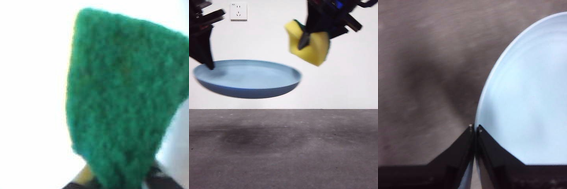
- farther from camera (the surface at (166, 158) vs the surface at (69, 183)): surface at (166, 158)
- est. distance the surface at (176, 62) to the cloth seen at (127, 110) (mm): 22
- the surface at (172, 66) depth from viewpoint (mm): 102
- the cloth seen at (127, 110) distance to camera (mm): 99
